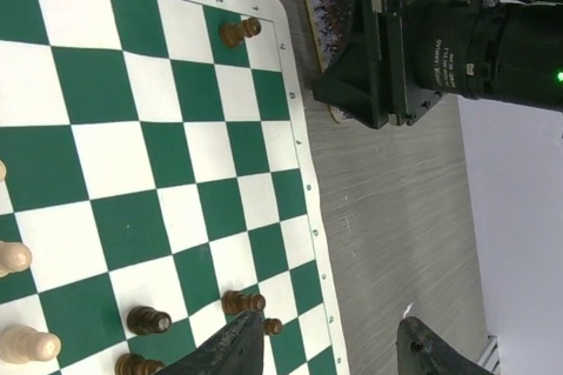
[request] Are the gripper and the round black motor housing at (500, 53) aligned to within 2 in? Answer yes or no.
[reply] no
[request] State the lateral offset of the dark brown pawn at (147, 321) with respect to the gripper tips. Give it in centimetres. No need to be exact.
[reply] left: 10 cm
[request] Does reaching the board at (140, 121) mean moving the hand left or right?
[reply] left
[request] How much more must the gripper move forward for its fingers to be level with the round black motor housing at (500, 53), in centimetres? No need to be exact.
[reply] 20 cm
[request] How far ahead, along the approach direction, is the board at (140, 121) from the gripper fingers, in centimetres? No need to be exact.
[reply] 16 cm
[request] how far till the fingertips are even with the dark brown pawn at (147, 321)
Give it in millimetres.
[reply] 62 mm
